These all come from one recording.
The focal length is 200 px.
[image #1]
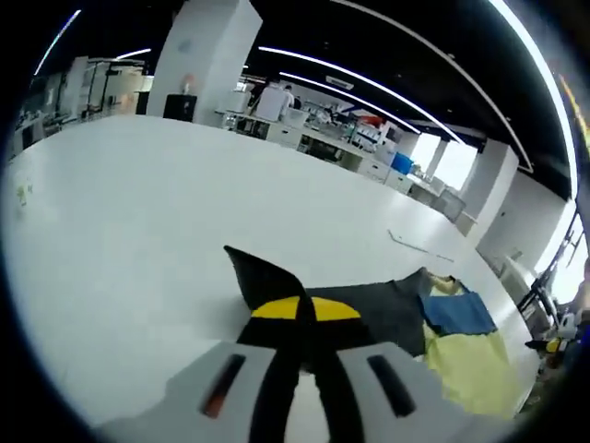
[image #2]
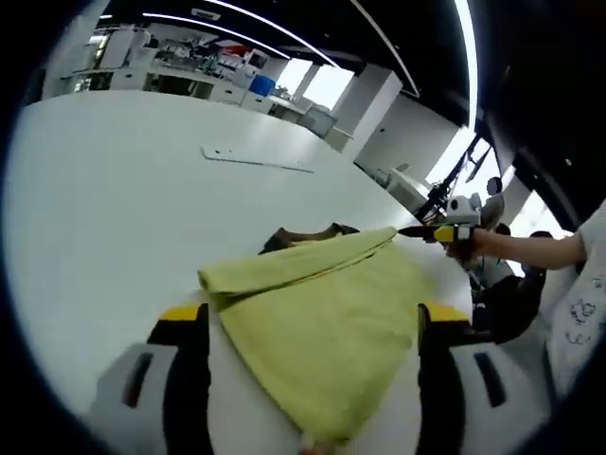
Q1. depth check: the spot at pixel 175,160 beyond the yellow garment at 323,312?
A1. yep

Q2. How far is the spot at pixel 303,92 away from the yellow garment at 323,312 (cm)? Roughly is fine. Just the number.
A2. 670

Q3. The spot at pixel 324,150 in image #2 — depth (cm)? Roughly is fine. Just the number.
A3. 85

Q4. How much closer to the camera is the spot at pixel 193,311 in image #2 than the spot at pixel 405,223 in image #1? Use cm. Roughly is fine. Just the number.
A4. 52

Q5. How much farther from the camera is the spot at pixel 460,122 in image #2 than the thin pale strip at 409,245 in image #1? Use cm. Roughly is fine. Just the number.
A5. 296

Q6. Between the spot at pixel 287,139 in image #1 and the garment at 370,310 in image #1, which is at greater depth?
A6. spot at pixel 287,139 in image #1

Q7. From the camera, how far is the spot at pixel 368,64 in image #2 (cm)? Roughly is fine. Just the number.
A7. 356

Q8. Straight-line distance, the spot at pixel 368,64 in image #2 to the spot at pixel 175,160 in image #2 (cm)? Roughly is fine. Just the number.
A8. 518

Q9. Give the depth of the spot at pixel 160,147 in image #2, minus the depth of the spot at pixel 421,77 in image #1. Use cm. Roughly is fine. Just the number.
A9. -240

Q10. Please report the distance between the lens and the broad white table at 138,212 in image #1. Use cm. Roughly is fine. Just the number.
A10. 22

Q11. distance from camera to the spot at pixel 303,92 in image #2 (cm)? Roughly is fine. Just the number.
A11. 540

